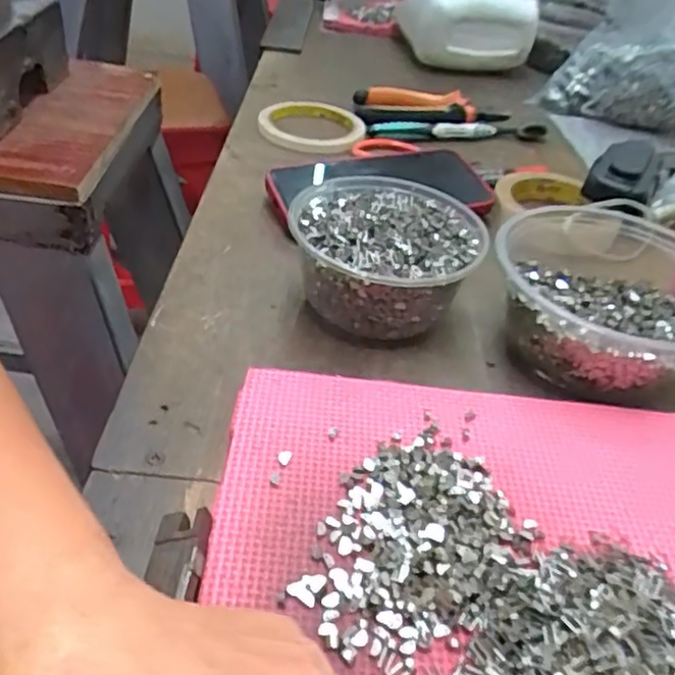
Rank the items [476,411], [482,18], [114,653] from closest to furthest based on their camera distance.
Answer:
[114,653], [476,411], [482,18]

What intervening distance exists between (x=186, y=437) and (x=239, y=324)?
0.09m

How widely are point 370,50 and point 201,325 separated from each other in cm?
65.6

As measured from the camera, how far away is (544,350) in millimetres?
367

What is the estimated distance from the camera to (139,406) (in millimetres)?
340

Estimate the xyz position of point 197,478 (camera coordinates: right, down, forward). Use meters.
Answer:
(-0.064, 0.065, 0.310)

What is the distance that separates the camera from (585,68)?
0.72 m

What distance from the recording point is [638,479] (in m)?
0.32

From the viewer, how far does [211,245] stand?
459 millimetres

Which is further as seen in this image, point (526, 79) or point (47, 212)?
point (526, 79)

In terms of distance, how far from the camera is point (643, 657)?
22.2 centimetres

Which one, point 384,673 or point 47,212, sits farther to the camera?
point 47,212

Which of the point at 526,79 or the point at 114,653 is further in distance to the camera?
the point at 526,79

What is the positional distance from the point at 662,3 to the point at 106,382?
705 mm

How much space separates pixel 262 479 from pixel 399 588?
75mm

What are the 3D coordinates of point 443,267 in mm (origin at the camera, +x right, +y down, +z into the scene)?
(57, -38, 364)

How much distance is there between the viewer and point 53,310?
65.7 centimetres

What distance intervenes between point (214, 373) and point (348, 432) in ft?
0.29

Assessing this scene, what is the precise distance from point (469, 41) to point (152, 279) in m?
0.56

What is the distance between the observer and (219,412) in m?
0.34

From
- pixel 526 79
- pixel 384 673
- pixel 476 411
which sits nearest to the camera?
pixel 384 673

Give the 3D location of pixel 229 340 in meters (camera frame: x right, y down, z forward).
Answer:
(-0.062, 0.001, 0.389)

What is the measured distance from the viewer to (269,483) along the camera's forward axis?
0.29m
